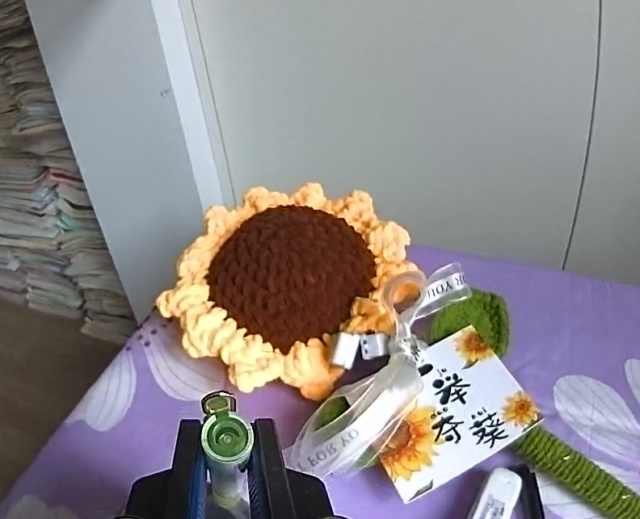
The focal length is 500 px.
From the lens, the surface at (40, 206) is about 99.7 cm away.
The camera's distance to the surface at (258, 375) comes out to 33.0 cm.
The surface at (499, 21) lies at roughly 51.3 cm from the camera.
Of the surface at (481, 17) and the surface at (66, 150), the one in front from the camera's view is the surface at (481, 17).
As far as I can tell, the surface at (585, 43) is 49.1 cm from the camera.
